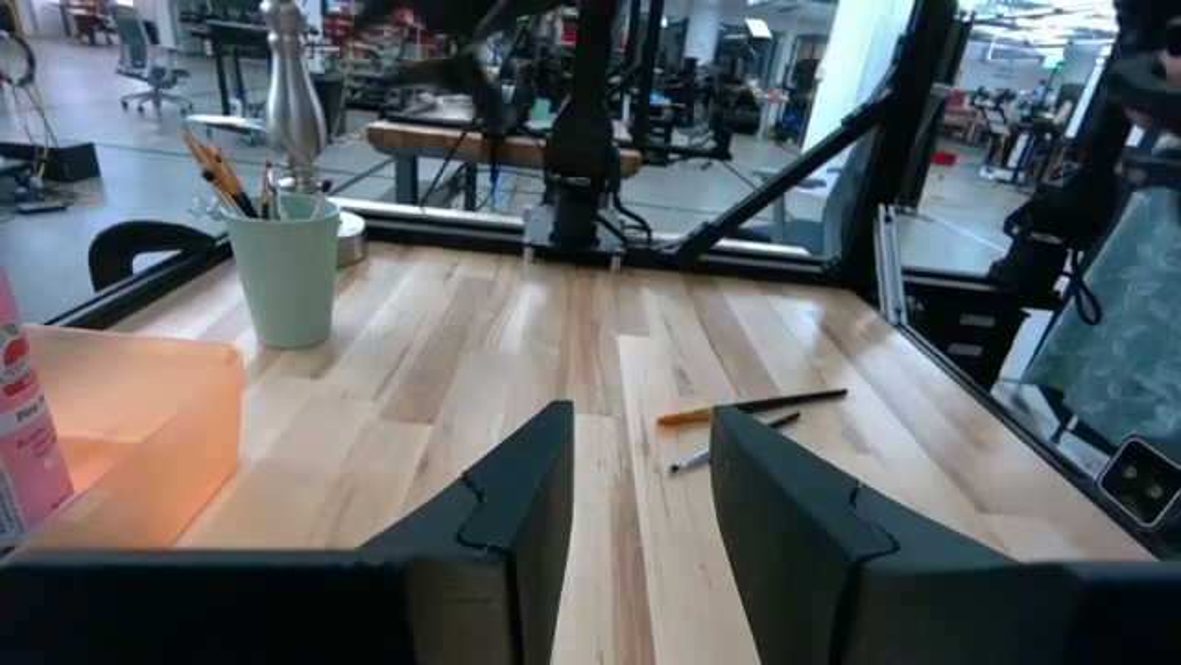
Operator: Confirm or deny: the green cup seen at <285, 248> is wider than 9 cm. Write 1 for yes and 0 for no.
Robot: 0
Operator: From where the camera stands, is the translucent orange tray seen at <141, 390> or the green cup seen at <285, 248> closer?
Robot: The translucent orange tray
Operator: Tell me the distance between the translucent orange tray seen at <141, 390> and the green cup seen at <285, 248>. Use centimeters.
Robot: ~14 cm
